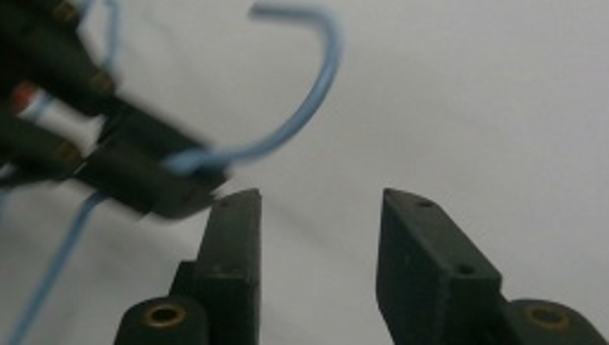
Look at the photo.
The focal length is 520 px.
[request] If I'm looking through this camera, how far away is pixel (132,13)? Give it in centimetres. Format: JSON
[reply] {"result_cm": 30.4}
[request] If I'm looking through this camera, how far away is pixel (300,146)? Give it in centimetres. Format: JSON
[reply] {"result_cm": 24.5}
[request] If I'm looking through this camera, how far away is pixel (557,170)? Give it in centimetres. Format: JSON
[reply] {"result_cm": 22.6}
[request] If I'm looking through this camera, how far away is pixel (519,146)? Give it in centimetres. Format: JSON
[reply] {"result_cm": 23.4}
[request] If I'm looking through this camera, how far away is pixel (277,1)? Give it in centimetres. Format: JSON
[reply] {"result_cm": 29.7}
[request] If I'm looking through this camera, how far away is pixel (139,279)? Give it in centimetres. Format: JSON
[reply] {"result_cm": 21.8}
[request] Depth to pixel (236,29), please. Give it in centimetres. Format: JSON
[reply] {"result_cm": 28.9}
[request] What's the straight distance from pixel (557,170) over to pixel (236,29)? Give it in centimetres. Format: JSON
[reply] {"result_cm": 17.6}
